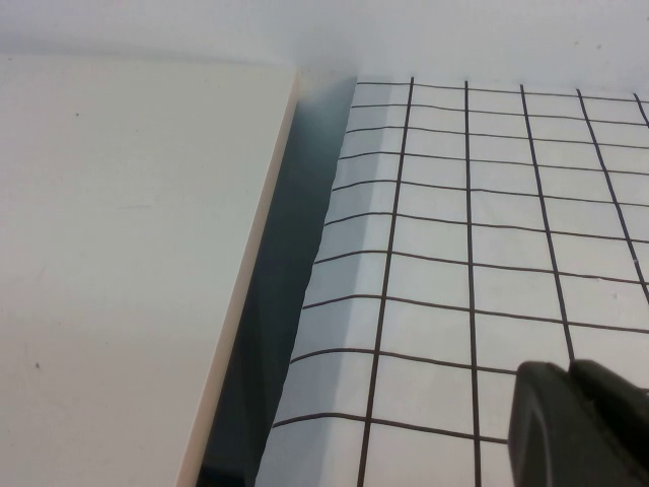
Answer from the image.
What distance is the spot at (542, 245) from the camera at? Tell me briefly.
384 mm or so.

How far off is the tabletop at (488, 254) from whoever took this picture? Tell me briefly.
376 mm from the camera.

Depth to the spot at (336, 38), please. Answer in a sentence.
That's 558 mm.

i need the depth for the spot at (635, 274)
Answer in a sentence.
Its depth is about 366 mm.

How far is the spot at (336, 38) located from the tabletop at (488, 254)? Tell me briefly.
approx 280 mm

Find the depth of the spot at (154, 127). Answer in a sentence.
I'd say 490 mm.

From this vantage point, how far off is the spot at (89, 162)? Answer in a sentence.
The depth is 449 mm.

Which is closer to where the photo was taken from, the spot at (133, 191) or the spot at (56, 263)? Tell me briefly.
Should be the spot at (56, 263).

